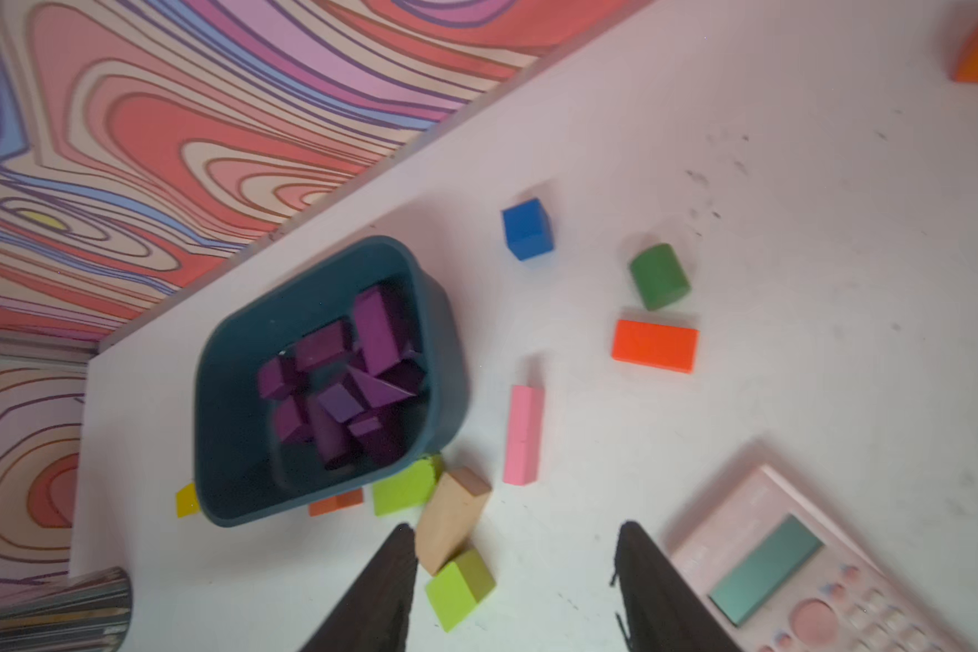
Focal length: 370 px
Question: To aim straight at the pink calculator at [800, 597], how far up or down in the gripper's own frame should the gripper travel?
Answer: Down by 11.2 cm.

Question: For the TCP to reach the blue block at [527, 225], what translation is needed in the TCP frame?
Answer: Right by 0.7 cm, up by 3.0 cm, forward by 21.8 cm.

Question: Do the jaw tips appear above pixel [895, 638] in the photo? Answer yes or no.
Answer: Yes.

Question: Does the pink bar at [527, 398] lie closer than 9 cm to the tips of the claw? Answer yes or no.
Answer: No.

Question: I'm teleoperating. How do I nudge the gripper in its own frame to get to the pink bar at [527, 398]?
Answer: Right by 0.7 cm, down by 6.3 cm, forward by 14.6 cm.

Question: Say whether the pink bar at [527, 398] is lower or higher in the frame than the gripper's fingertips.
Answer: Higher.

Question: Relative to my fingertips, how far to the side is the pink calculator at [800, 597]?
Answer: Right by 14.7 cm.

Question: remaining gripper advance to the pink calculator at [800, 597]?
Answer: 5.4 cm.

